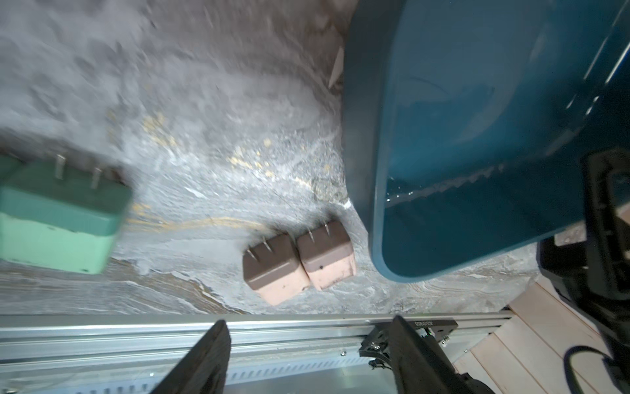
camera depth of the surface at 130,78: 10.1 cm
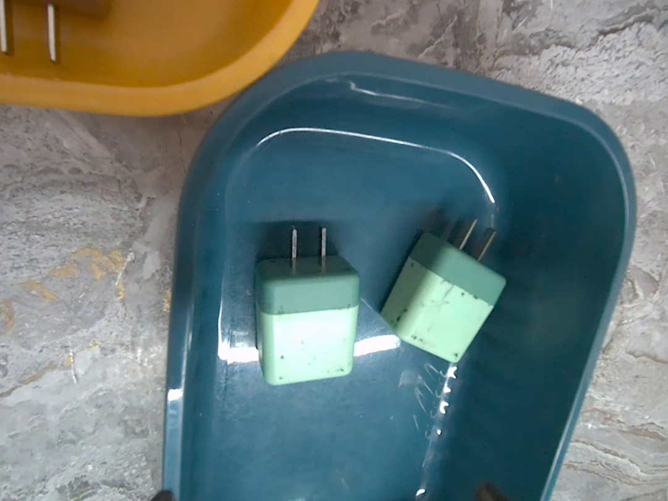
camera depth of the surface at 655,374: 29.2 cm
